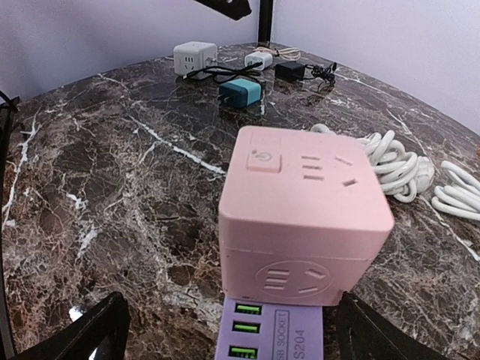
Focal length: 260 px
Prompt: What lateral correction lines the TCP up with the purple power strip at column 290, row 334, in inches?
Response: 1.0 in right, roughly.

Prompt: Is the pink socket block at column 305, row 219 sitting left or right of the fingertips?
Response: Right, judging by the image.

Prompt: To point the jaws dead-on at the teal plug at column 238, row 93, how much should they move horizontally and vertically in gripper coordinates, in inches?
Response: Move the gripper 0.2 in right and 2.0 in up.

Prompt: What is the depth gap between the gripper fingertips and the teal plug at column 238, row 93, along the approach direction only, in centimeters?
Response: It's 27.2 cm.

